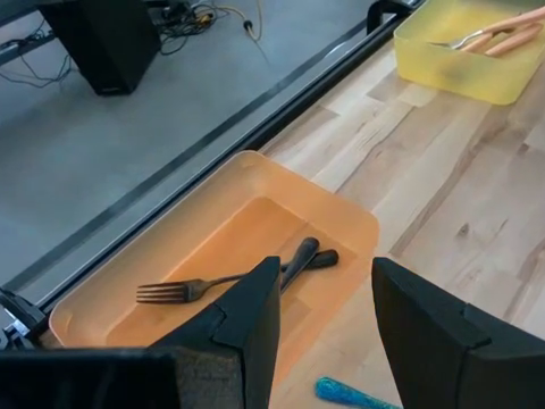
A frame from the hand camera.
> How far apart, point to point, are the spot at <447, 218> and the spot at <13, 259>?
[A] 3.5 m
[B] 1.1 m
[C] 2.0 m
[C] 2.0 m
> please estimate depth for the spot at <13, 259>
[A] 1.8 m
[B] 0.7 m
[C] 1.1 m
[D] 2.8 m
[A] 1.8 m
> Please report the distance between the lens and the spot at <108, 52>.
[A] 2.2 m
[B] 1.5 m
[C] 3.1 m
[A] 2.2 m
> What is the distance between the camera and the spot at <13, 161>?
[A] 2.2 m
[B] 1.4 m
[A] 2.2 m
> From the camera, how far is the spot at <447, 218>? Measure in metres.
0.4 m
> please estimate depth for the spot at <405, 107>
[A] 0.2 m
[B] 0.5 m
[B] 0.5 m
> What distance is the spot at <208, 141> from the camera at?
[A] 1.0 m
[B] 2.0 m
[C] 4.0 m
[B] 2.0 m
